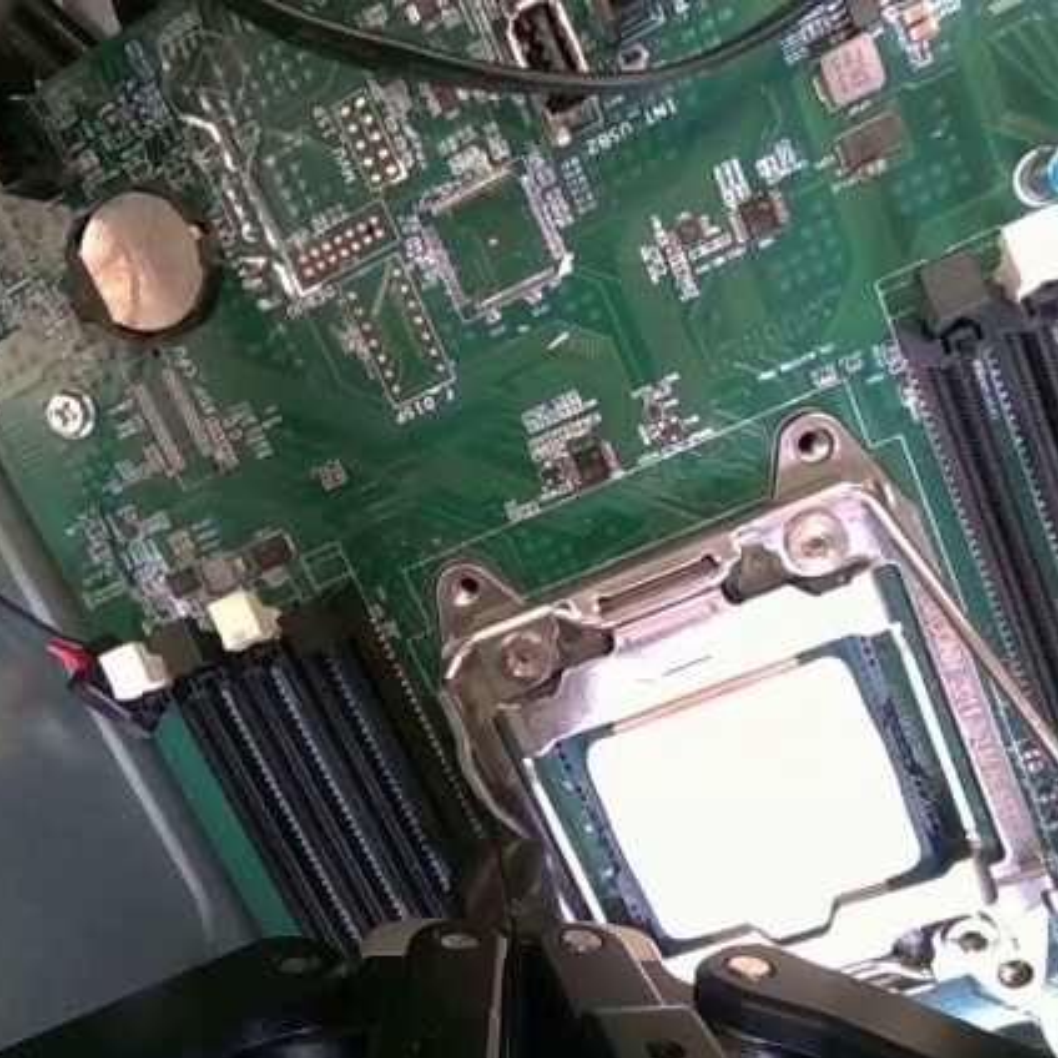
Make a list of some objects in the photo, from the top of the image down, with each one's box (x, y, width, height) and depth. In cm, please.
1. black cable: [217, 0, 609, 95]; 11.6 cm
2. silver CPU processor: [434, 412, 622, 586]; 14.9 cm

